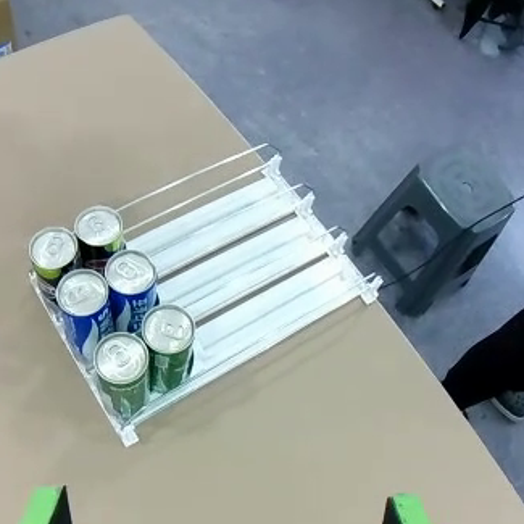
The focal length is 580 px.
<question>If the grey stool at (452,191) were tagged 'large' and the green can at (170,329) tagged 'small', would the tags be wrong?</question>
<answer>No</answer>
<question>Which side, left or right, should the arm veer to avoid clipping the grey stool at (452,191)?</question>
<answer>Left</answer>
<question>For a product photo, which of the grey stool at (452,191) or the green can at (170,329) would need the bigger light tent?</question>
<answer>The grey stool</answer>
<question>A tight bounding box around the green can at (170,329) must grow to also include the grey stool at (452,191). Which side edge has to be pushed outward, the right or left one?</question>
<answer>Right</answer>
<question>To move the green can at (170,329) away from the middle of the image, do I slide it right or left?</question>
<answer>Left</answer>
